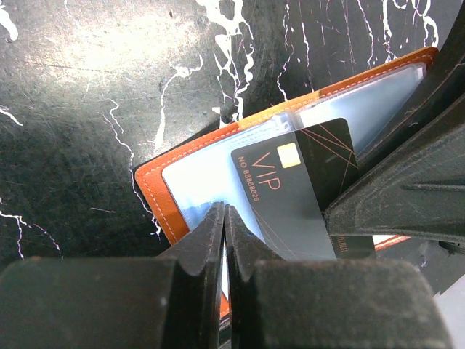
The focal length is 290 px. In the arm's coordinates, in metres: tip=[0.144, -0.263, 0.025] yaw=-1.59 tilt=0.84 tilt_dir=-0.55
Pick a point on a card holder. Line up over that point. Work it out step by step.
Card holder: at (196, 174)
Spot straight below the gripper: (213, 206)
Offset right in the picture ≈ -0.013 m
Offset up in the picture ≈ 0.021 m
Picture right, in the arm's axes = (cos(yaw), sin(yaw)) = (cos(-1.59), sin(-1.59)) = (-0.019, -1.000)
Picture up, in the arm's axes = (-sin(yaw), cos(yaw)) = (1.000, -0.019)
Move = offset right · picture right + offset up · picture up = -0.013 · (-0.019, -1.000) + 0.021 · (1.000, -0.019) = (0.021, 0.013) m
Goal = tip + move = (0.144, -0.263) + (0.021, 0.013) = (0.165, -0.250) m
Distance to move = √(0.021² + 0.013²) = 0.025 m
Lined up already (within 0.02 m)? 0.025 ≥ 0.02, so no
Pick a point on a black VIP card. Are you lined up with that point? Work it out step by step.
Black VIP card: at (290, 182)
Spot straight below the gripper: (213, 206)
Offset right in the picture ≈ 0.026 m
Offset up in the picture ≈ 0.017 m
Picture right, in the arm's axes = (cos(yaw), sin(yaw)) = (cos(-1.59), sin(-1.59)) = (-0.019, -1.000)
Picture up, in the arm's axes = (-sin(yaw), cos(yaw)) = (1.000, -0.019)
Move = offset right · picture right + offset up · picture up = 0.026 · (-0.019, -1.000) + 0.017 · (1.000, -0.019) = (0.017, -0.026) m
Goal = tip + move = (0.144, -0.263) + (0.017, -0.026) = (0.161, -0.289) m
Distance to move = √(0.017² + (-0.026)²) = 0.031 m
Lined up (within 0.02 m)? 0.031 ≥ 0.02, so no
